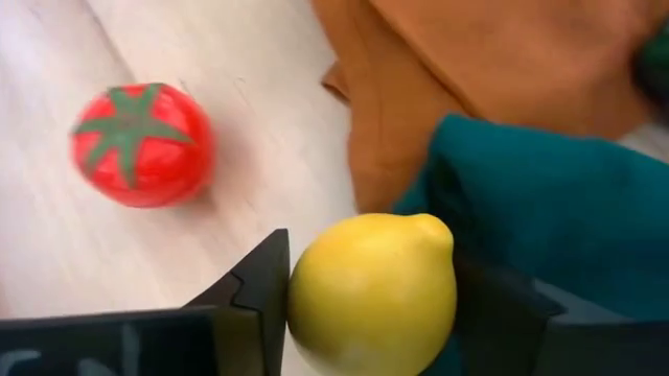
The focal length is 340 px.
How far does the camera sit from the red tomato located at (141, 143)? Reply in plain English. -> The red tomato located at (141, 143) lies at roughly 0.128 m from the camera.
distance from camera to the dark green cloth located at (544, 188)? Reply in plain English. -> The dark green cloth located at (544, 188) has a depth from the camera of 0.092 m.
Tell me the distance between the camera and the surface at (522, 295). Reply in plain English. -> The range from the camera to the surface at (522, 295) is 0.069 m.
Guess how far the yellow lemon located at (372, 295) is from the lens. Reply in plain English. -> The distance between the lens and the yellow lemon located at (372, 295) is 0.077 m.
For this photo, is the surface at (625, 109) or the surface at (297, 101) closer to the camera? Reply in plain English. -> Out of the surface at (625, 109) and the surface at (297, 101), closest to the camera is the surface at (625, 109).
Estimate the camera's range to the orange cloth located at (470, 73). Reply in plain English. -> Seen from the camera, the orange cloth located at (470, 73) lies at a depth of 0.114 m.
